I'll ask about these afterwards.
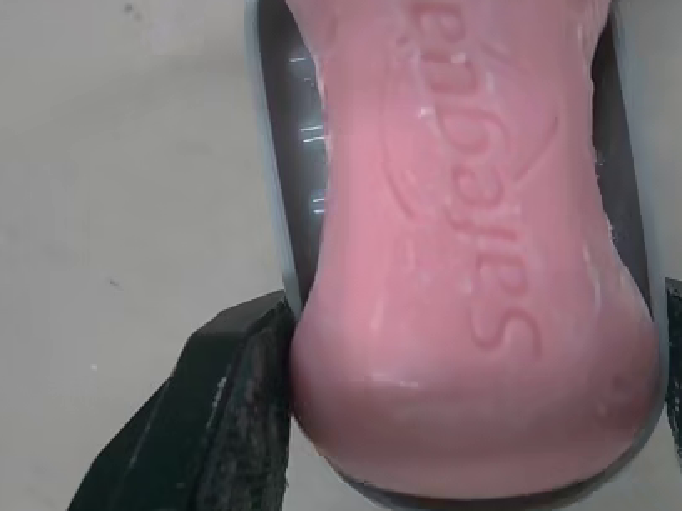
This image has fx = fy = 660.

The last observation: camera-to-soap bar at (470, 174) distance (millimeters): 76
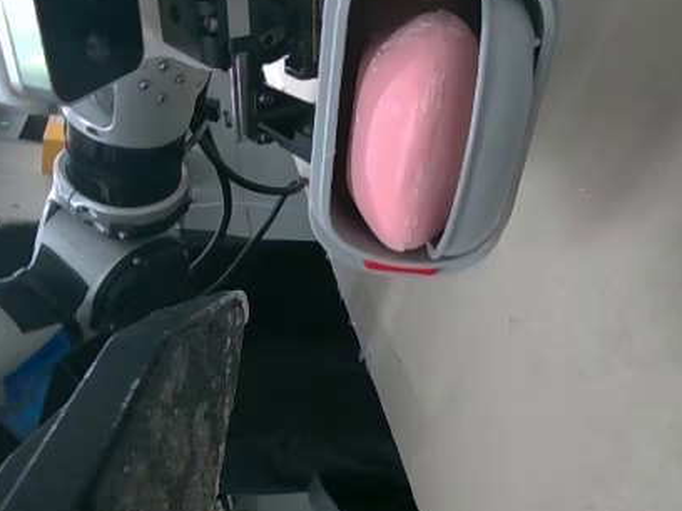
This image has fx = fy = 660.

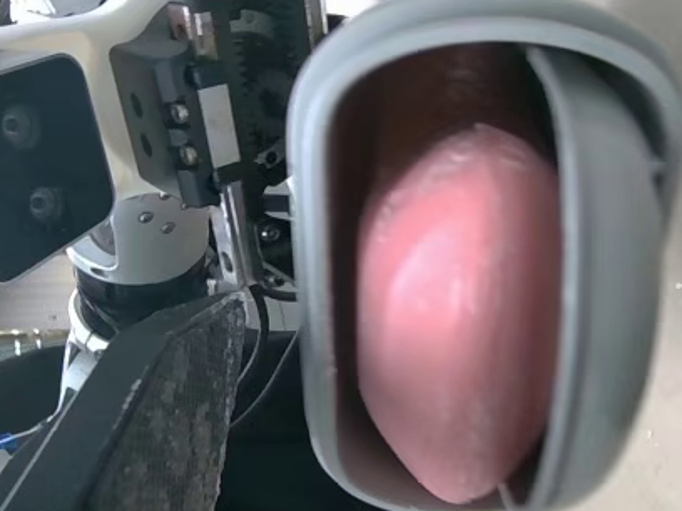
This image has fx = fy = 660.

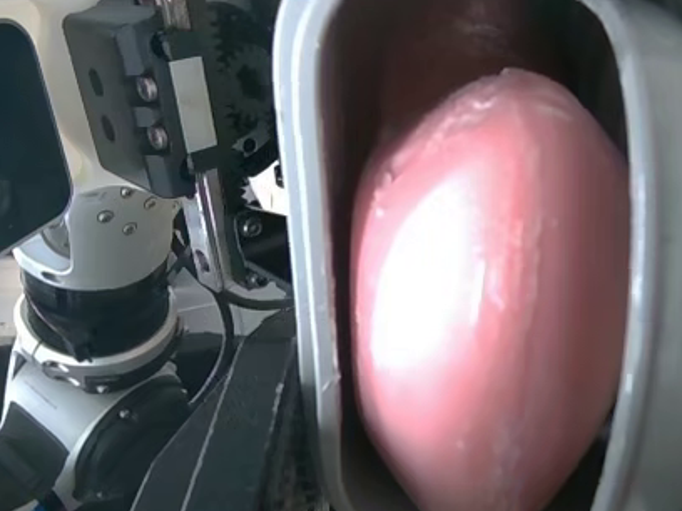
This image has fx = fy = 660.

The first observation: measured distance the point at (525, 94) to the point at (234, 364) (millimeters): 46
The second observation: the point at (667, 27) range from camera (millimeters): 159
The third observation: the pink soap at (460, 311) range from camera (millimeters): 61
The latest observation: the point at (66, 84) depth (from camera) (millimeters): 151
